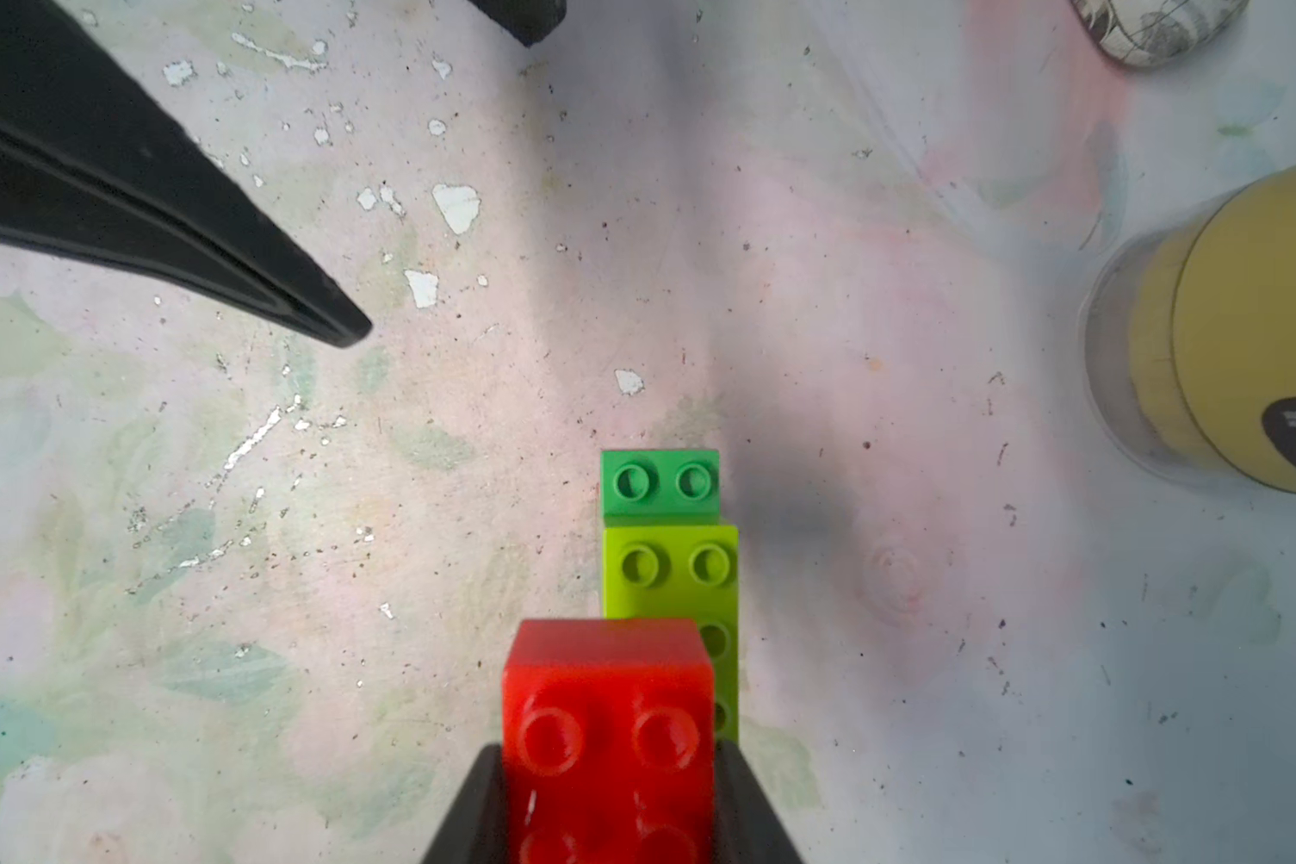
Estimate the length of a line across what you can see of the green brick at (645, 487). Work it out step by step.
Real size ≈ 2.9 cm
Edges: (600, 488), (719, 487)
Size in pixels = √((719 − 600)² + (488 − 487)²) = 119 px
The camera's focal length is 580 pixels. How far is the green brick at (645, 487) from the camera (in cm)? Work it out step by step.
Distance = focal length × real size / size in pixels = 580 × 2.9 / 119 = 14.1 cm
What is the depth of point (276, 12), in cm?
24.9
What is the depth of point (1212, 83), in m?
0.263
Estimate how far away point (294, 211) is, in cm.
24.9
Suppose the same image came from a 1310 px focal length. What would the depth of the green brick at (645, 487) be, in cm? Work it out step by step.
Distance = focal length × real size / size in pixels = 1310 × 2.9 / 119 = 31.9 cm
